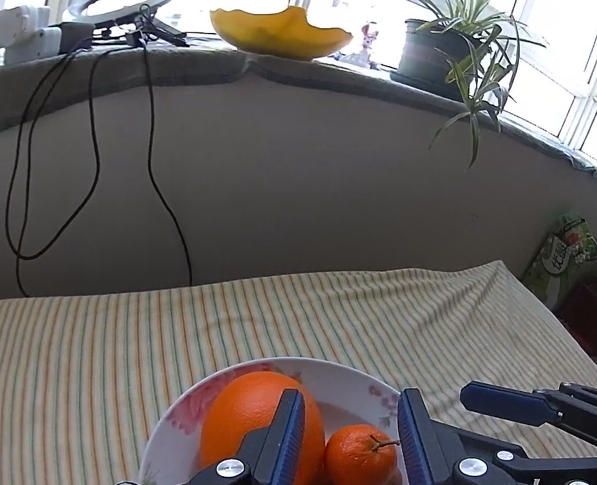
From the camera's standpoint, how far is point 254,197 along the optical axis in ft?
1.481

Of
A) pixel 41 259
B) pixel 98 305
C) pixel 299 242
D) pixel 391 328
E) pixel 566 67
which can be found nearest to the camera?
pixel 98 305

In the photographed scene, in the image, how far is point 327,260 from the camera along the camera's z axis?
0.545m

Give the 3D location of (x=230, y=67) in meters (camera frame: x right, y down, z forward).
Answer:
(-0.078, -0.191, 0.357)

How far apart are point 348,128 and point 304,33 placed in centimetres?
13.6

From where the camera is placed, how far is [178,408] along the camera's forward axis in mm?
180

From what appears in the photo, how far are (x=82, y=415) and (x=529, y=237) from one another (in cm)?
83.7

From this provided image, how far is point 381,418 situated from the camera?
20.4 centimetres

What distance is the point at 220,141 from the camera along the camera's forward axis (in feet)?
1.307

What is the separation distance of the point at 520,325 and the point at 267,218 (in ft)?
1.110

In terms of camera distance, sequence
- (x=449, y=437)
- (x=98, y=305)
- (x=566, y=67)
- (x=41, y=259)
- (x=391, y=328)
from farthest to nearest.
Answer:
(x=566, y=67) → (x=41, y=259) → (x=391, y=328) → (x=98, y=305) → (x=449, y=437)

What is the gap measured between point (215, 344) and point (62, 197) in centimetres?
25.8

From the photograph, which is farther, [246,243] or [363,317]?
[246,243]

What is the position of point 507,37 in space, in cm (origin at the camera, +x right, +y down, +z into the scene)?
(30.2, -34.1, 43.2)

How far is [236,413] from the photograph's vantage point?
0.150 m

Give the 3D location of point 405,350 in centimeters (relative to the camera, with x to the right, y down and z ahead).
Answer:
(9.2, 9.3, 29.3)

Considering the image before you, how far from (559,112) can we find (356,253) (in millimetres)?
1743

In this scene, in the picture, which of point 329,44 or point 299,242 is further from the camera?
point 299,242

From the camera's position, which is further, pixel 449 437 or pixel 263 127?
pixel 263 127

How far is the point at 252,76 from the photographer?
0.372 meters

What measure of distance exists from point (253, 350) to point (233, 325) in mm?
30

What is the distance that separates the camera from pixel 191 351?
0.833 ft

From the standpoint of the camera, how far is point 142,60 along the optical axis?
32.4 cm
